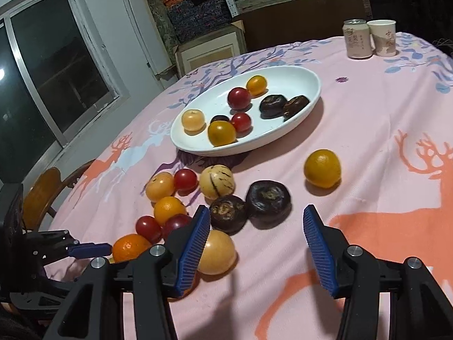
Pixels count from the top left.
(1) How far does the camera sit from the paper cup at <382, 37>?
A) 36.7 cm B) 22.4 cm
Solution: A
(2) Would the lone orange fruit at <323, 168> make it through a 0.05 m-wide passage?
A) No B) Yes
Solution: B
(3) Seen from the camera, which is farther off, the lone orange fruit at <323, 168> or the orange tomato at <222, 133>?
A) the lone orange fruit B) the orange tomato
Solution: B
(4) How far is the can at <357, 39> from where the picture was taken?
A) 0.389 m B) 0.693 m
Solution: A
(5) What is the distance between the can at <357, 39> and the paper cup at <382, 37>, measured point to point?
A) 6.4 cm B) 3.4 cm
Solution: A
